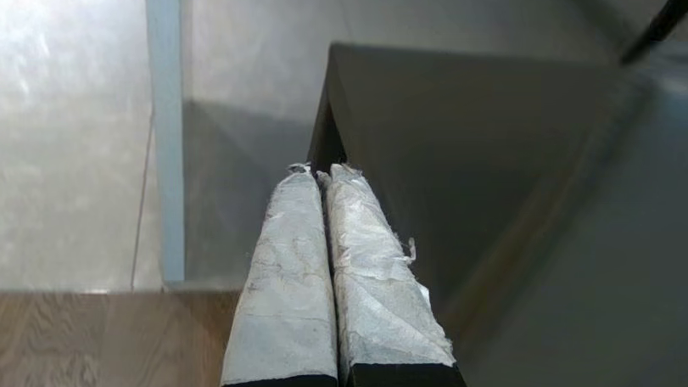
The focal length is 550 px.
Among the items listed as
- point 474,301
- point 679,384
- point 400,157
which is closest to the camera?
point 474,301

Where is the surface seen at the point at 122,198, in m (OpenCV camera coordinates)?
(-0.484, 0.009, 1.152)

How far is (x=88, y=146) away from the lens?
124.3 centimetres

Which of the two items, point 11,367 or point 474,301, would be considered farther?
point 11,367

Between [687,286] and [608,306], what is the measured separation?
0.109 feet

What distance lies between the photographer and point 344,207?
0.117 metres

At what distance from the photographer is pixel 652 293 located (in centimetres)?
27.0

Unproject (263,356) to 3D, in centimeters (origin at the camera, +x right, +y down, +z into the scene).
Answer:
(-1.3, 2.5, 8.3)

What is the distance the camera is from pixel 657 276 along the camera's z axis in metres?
0.260

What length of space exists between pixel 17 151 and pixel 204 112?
46.7 centimetres

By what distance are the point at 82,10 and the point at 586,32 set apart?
1.795 meters

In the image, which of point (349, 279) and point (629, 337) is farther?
point (629, 337)

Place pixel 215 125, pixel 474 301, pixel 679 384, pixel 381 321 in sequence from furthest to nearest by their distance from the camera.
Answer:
pixel 215 125, pixel 679 384, pixel 474 301, pixel 381 321

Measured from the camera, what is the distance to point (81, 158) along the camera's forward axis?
1212mm

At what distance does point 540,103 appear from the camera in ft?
1.998

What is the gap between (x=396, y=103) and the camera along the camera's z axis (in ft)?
1.846

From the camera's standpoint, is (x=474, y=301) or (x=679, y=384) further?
(x=679, y=384)

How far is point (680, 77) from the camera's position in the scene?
0.638ft

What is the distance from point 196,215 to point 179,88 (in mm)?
493

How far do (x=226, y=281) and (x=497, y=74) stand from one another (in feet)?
2.159

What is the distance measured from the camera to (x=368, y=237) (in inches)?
4.31

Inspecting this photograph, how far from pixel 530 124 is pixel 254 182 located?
2.649 feet

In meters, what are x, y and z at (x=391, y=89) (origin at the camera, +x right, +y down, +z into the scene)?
(0.046, -0.106, 0.580)
